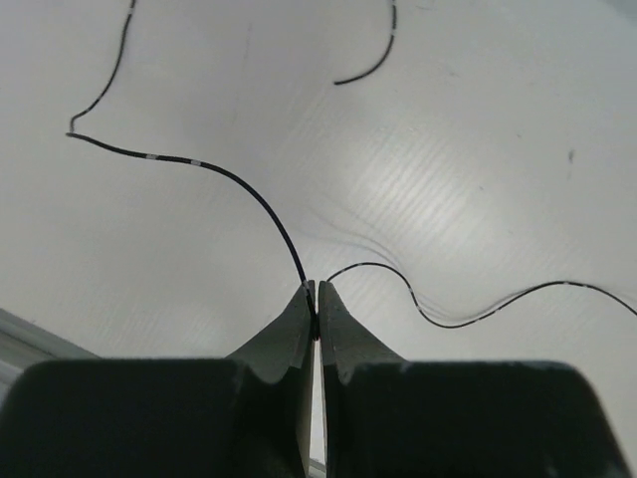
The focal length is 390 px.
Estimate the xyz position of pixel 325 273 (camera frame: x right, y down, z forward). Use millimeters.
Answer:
(12, 15, 246)

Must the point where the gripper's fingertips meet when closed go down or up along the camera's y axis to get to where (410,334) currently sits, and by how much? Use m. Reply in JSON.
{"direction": "down", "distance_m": 0.039}

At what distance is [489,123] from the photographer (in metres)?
0.21

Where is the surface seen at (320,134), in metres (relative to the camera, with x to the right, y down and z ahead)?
(0.008, -0.064, 0.215)

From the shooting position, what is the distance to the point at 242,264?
0.808 ft

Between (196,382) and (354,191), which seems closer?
(196,382)

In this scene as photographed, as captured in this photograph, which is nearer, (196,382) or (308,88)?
(196,382)

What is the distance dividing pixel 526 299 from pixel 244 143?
0.20 meters

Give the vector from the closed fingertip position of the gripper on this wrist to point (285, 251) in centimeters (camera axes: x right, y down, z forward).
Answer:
(-1.2, -1.6, 9.2)

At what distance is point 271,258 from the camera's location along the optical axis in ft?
0.80

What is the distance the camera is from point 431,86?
0.666 ft

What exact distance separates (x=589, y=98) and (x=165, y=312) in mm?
282

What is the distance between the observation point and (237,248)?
24.2 centimetres

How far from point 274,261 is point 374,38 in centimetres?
13.7

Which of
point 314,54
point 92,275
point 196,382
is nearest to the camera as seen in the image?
point 196,382

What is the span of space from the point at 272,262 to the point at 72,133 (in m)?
0.14

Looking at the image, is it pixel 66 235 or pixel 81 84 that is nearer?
pixel 81 84

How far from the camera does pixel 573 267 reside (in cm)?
23.7

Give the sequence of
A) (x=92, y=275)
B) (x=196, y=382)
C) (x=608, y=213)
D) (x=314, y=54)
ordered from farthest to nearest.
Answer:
(x=92, y=275), (x=608, y=213), (x=314, y=54), (x=196, y=382)

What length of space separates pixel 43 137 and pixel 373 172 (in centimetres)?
18.9

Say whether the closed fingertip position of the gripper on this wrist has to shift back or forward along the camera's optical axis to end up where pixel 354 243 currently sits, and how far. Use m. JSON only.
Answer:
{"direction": "forward", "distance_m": 0.088}

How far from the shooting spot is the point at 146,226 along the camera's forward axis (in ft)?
0.79

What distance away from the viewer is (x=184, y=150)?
0.22 meters

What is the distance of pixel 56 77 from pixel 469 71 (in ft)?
0.72

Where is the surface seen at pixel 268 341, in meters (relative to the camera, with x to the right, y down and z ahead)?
(-0.009, 0.021, 0.088)

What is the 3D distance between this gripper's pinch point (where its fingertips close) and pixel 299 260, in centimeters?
9.5

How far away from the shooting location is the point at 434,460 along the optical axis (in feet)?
0.09
